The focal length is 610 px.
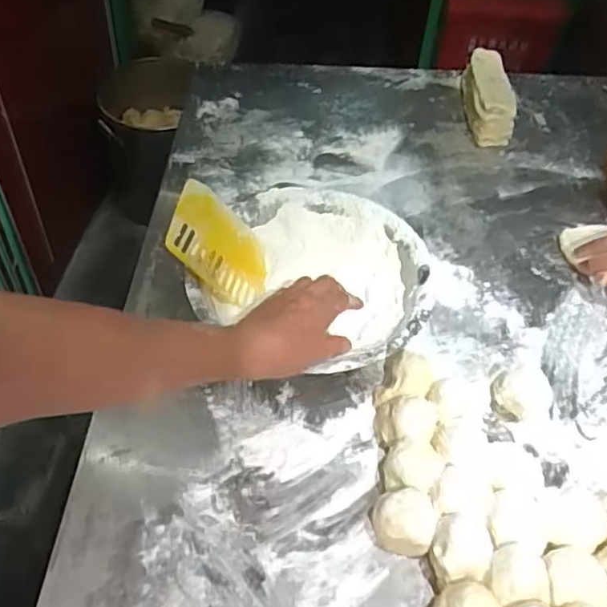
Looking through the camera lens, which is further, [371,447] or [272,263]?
[272,263]

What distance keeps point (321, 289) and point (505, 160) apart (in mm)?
552

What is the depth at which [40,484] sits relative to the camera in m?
1.47

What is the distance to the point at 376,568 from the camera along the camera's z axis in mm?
593

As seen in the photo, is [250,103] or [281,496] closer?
[281,496]

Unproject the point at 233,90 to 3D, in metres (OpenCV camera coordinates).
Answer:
(-0.129, -0.396, 1.097)

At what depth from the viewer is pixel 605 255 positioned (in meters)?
0.78

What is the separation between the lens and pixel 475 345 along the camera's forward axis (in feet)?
2.50

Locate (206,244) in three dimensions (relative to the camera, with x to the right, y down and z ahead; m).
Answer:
(-0.118, -0.072, 0.728)

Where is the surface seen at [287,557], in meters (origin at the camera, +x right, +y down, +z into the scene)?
(-0.016, 0.236, 0.591)

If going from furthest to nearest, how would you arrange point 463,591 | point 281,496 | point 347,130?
point 347,130 > point 281,496 > point 463,591

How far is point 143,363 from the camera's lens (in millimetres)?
437

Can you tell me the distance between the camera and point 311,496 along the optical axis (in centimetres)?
62.9

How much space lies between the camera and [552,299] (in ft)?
2.67

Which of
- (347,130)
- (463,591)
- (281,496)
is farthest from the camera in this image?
(347,130)

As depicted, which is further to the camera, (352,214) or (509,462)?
(352,214)

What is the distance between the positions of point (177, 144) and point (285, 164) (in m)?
0.19

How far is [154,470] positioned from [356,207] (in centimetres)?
40.8

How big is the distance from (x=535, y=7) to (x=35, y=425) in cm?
189.8

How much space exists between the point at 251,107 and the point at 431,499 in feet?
2.48

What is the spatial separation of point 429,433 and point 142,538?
0.983ft

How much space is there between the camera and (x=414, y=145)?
101.5 cm

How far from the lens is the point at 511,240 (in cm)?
88.3
